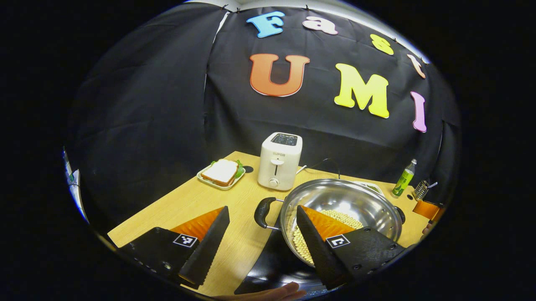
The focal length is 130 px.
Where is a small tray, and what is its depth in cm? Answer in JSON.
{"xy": [203, 180], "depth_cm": 39.0}
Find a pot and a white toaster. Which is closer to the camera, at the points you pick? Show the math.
Pot: at (337, 195), depth ~ 28.1 cm
White toaster: at (282, 144), depth ~ 39.5 cm
Comparison: 28.1 < 39.5
Closer to the camera: pot
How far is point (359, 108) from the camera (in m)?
0.544
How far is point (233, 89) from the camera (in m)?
0.644
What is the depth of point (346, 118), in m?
0.575
